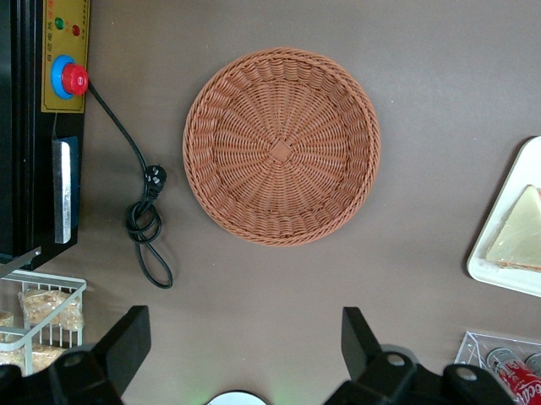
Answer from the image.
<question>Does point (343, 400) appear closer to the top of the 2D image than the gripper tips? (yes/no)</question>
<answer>no</answer>
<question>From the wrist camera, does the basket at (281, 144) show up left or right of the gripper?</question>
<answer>right</answer>
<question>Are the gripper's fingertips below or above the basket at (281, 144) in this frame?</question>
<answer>below</answer>
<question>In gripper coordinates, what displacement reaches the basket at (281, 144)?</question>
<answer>right: 0.029 m; up: 0.090 m; forward: 0.377 m</answer>
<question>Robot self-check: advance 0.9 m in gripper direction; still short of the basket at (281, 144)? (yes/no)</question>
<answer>no</answer>
